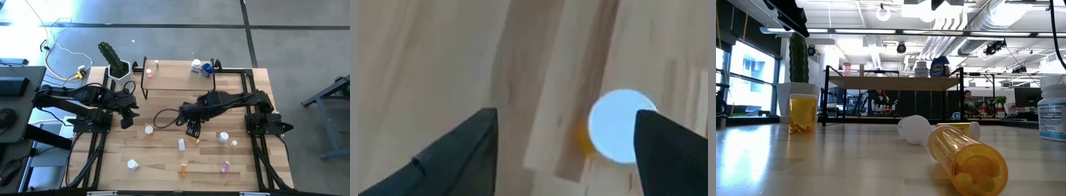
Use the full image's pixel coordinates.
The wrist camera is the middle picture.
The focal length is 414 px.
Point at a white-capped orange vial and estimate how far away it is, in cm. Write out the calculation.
Pixel: (616, 127)
Endpoints: (601, 156), (628, 89)
Size in the image = √((628 - 601)² + (156 - 89)²) = 72 px
Physical size ≈ 4.5 cm
Distance = focal length × physical size / size in the image = 414 × 4.5 / 72 = 25.9 cm
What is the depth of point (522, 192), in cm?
29.9
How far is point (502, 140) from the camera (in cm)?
30.9
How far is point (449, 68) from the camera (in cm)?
32.2
